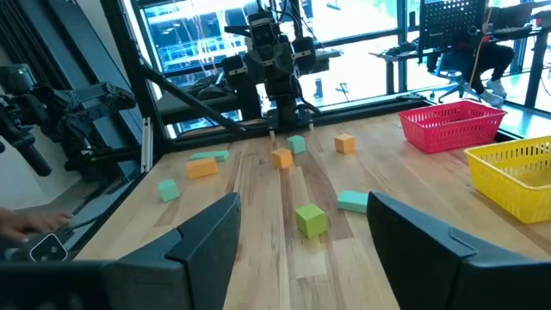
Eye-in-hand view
Question: the green cube @ x=308, y=213 how wide
[A] 277 mm
[B] 40 mm
[C] 145 mm
[D] 76 mm
Answer: B

Question: Roughly how far is the yellow bin @ x=510, y=164 from the green cube @ x=308, y=213 in the actual scene?
[A] 1429 mm
[B] 653 mm
[C] 136 mm
[D] 298 mm
Answer: D

